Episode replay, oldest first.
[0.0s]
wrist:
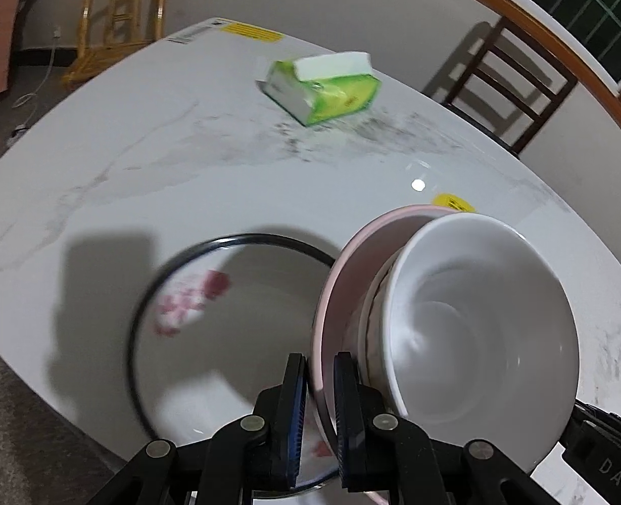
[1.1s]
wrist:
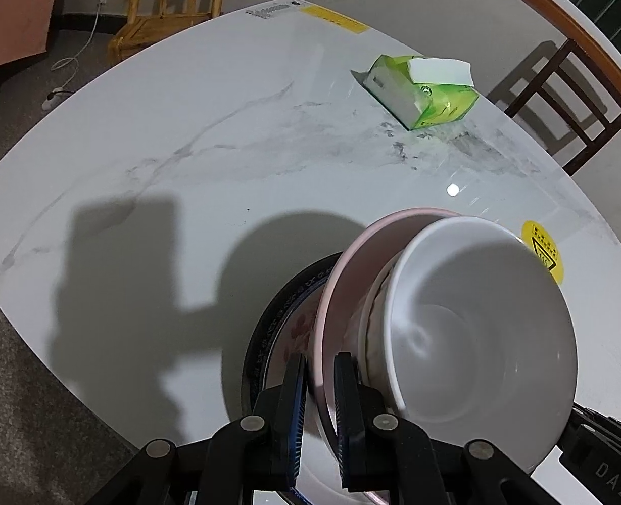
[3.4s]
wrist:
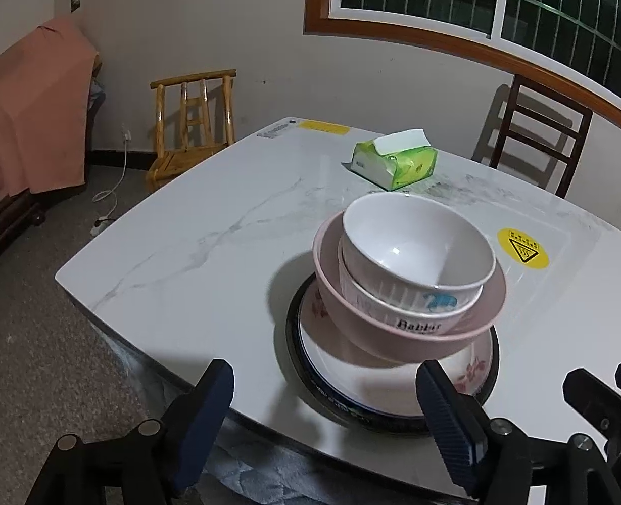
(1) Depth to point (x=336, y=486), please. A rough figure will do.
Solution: 0.20 metres, roughly.
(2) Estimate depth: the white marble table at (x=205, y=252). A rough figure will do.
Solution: Close to 0.37 metres.
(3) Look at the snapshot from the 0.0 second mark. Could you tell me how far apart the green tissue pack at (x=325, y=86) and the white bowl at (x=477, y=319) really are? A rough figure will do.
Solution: Somewhere around 0.33 metres.
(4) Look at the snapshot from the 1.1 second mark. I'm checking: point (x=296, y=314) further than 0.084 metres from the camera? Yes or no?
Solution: yes
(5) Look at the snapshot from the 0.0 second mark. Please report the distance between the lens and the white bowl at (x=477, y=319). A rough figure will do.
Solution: Close to 0.15 metres.
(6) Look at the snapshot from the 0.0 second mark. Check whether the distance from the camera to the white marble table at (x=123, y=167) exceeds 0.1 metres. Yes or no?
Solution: yes
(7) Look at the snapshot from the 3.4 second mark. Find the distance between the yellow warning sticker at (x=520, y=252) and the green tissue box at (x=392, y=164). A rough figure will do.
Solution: It comes to 0.25 metres.
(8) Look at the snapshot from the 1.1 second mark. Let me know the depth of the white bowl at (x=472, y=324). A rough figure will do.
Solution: I'd say 0.15 metres.
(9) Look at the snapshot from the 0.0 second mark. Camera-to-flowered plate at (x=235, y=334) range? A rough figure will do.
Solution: 0.22 metres or so.
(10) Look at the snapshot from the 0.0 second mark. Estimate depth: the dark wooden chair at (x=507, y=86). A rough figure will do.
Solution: 0.86 metres, roughly.
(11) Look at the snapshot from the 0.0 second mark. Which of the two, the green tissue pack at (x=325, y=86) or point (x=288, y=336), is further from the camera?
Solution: The farther one is the green tissue pack at (x=325, y=86).
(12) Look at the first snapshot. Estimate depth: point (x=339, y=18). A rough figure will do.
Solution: Close to 0.88 metres.
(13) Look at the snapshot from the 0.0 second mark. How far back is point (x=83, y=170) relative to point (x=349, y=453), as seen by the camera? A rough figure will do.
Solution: That's about 0.20 metres.
